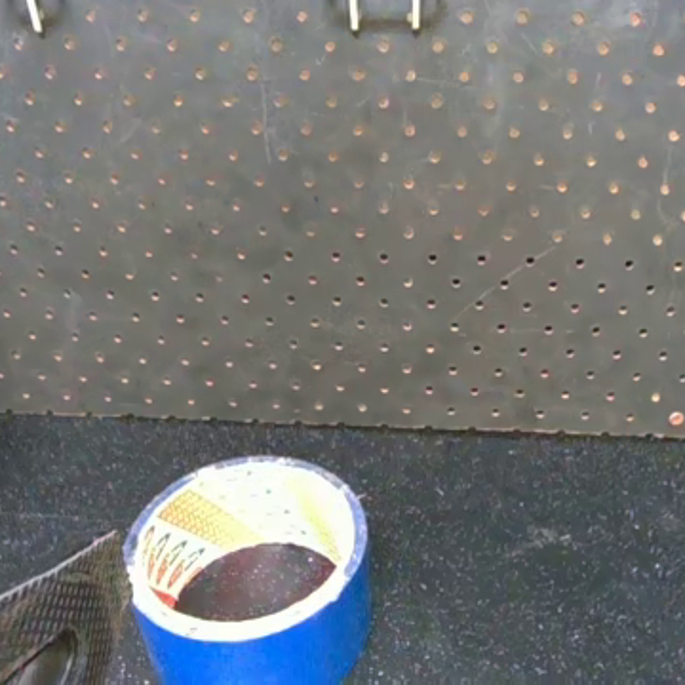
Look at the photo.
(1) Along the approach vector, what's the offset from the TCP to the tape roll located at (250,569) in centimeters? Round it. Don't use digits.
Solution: twelve centimetres
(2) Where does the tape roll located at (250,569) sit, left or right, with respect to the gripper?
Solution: left
